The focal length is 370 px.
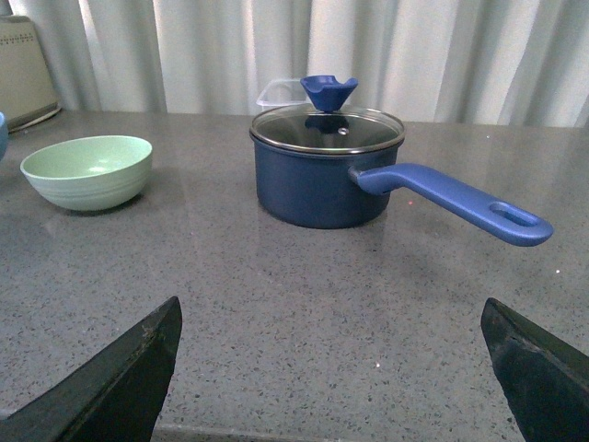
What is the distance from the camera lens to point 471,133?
0.694m

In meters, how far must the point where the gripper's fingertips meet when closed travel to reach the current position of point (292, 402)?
0.149

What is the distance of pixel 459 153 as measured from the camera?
1.993 ft

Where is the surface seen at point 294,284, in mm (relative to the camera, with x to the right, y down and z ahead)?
(0, 51, 317)

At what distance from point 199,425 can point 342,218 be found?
9.45 inches

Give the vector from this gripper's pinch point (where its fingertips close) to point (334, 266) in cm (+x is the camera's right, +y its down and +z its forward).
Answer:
(2.9, 1.5, 23.9)

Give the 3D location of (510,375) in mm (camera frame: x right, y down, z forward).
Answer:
(52, 36, 88)

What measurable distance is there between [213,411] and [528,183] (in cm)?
50.1

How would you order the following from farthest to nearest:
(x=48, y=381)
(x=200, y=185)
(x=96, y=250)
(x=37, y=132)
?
(x=37, y=132)
(x=200, y=185)
(x=96, y=250)
(x=48, y=381)

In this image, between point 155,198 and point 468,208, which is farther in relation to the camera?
point 155,198

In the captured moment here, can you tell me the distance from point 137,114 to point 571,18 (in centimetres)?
87.3

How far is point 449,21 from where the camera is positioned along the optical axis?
66.1 centimetres

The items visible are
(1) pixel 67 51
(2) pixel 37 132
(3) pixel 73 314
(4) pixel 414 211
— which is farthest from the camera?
(1) pixel 67 51

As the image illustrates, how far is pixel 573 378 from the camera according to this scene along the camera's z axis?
0.231ft

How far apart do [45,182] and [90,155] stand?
0.114 m

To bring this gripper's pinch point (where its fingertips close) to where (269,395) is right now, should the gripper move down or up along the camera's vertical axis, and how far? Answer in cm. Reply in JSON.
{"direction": "down", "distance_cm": 8.3}

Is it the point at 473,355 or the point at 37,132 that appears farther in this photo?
the point at 37,132

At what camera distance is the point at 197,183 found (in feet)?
1.615

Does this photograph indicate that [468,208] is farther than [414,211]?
No

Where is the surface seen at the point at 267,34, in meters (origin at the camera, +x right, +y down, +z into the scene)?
(-0.054, -0.373, 0.711)

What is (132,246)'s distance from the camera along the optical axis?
36.5 centimetres

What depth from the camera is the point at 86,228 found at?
15.42 inches

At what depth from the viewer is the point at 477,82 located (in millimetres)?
742

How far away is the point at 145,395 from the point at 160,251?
0.967ft

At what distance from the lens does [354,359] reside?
0.249m

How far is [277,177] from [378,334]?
0.189 meters

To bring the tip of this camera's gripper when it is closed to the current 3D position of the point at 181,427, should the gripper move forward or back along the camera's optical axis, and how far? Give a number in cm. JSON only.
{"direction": "forward", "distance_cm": 10.8}
